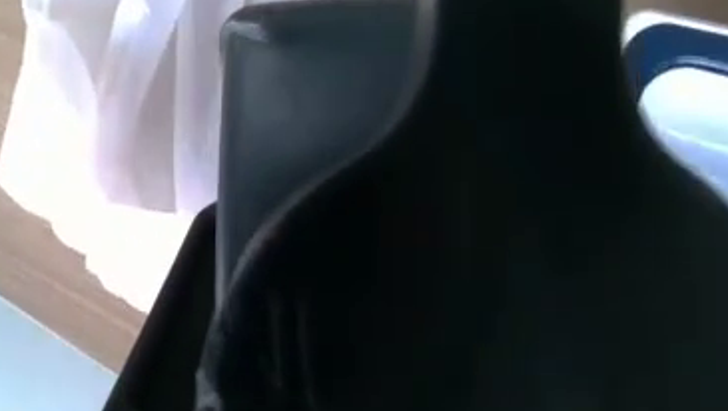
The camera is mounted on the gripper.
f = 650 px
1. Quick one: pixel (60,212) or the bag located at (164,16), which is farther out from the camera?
the bag located at (164,16)
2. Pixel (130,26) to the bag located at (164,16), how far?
~0.8 inches
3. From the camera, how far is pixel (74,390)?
~49.5 inches
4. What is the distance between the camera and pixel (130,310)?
~14.3 inches
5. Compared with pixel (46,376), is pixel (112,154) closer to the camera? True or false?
true
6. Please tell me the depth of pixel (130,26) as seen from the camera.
~13.8 inches
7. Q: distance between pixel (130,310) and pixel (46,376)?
~43.3 inches
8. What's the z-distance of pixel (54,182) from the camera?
~11.3 inches
